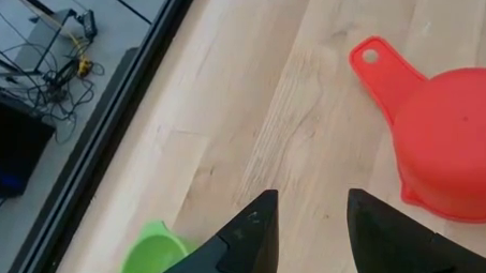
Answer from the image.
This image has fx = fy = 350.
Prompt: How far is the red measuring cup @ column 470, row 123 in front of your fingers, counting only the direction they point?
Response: 5.6 cm

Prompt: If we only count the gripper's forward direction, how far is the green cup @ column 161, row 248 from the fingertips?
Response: 9.9 cm

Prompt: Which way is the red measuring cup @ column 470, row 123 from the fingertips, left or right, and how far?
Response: 7.6 cm to the right

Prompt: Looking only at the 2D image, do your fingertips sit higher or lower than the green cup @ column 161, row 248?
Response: Higher

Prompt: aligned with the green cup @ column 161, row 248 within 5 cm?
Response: No

